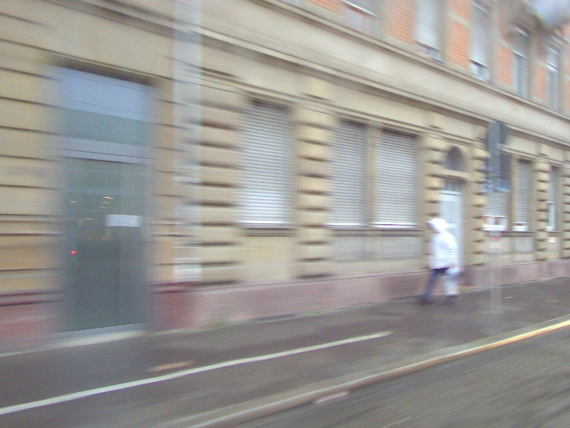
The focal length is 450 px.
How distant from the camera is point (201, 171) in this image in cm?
666

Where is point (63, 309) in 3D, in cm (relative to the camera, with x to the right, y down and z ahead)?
(-275, 116, 599)

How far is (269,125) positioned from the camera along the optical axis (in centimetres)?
771

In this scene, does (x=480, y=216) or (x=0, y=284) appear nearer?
(x=0, y=284)

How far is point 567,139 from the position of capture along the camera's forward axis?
13.2 m

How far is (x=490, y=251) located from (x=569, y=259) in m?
4.50

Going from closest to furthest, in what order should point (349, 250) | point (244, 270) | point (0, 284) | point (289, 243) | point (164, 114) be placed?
point (0, 284) < point (164, 114) < point (244, 270) < point (289, 243) < point (349, 250)

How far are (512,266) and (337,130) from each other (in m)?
6.52

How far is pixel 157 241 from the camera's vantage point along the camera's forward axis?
6590 millimetres

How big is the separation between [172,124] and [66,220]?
1812 mm

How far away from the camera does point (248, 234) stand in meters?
7.27

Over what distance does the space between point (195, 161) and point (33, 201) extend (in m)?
2.03

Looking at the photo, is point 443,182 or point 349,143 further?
point 443,182

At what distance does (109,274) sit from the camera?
629cm

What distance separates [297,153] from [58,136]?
3.51 metres

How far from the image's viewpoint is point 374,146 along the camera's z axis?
28.9 ft

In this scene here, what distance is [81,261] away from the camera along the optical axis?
6141 mm

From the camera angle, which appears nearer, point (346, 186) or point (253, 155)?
point (253, 155)

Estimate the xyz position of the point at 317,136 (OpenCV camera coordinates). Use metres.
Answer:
(0.58, -1.28, 7.86)

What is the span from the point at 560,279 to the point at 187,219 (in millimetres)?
10895

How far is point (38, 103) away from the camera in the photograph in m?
5.67

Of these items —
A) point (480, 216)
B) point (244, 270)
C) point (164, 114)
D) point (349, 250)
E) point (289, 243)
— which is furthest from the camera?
point (480, 216)

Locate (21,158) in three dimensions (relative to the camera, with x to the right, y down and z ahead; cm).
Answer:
(-299, -61, 557)
